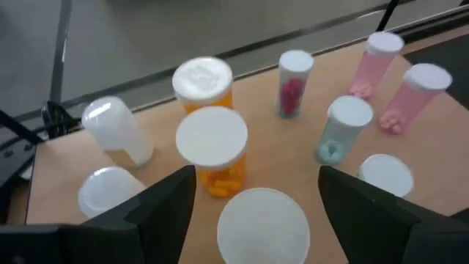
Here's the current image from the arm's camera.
### Suppose the pink bottle seen at (427, 78) were carried across to the other side of the gripper. Would the gripper then be to the right of it, as the camera sees it?
yes

### To tow the pink bottle seen at (427, 78) over to the white cap seen at (212, 129), which way should the robot drag it, right or left?
left

### Using top-left origin pixel coordinates, which of the white cap seen at (212, 129) or the pink bottle seen at (427, 78) has the minimum vertical coordinate?
the pink bottle

